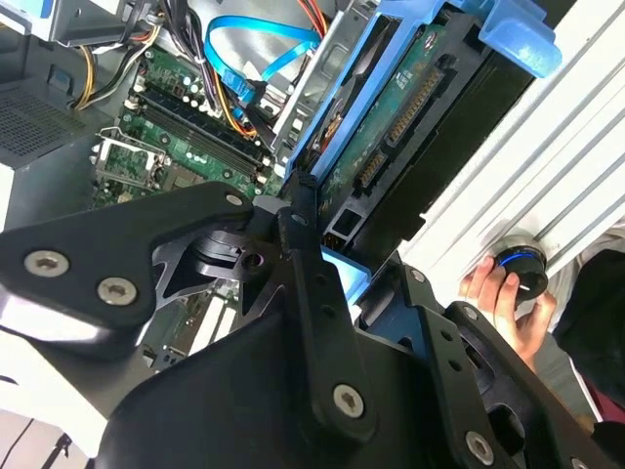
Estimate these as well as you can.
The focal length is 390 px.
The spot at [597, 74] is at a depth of 0.37 metres.
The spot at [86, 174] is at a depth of 0.42 metres.
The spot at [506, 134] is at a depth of 0.40 metres.
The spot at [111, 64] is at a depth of 0.38 metres.
